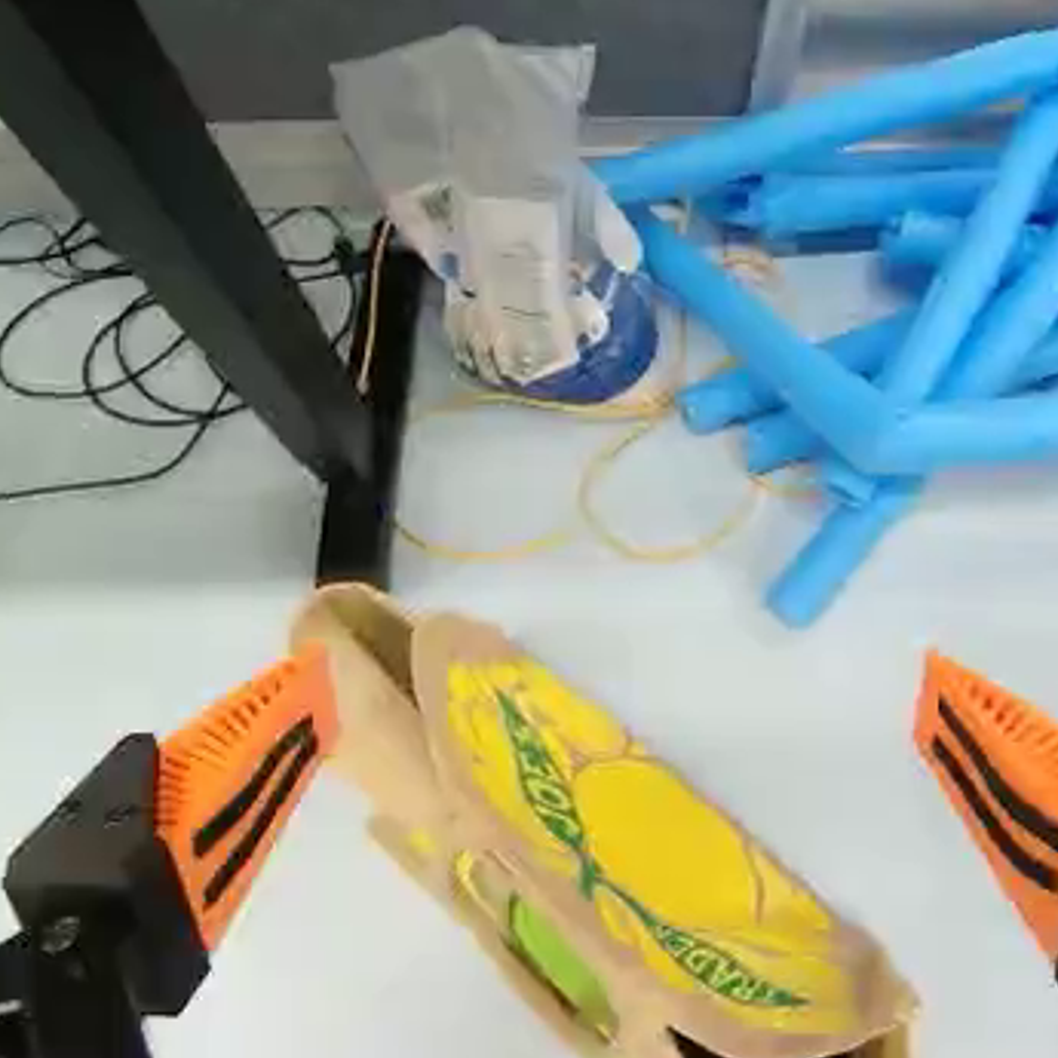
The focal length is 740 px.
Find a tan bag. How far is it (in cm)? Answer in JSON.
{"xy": [749, 1019], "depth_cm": 41.5}
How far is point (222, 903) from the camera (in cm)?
13.1
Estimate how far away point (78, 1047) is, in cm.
9.1
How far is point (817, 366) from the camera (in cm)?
67.1
